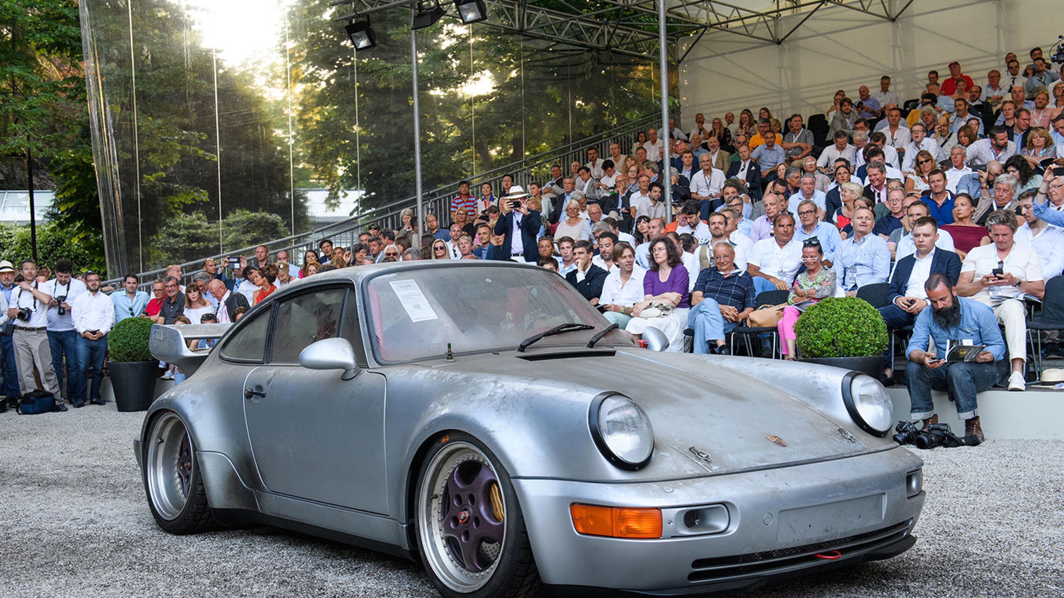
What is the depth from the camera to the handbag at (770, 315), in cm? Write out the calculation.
Opposite edges: (747, 325), (787, 304)
True size parallel to the image plane ≈ 42.4 cm
Apparent size = √((787 − 747)² + (325 − 304)²) = 45 px
Focal length ≈ 950 px
Depth = focal length × true size / apparent size = 950 × 42.4 / 45 = 895.1 cm
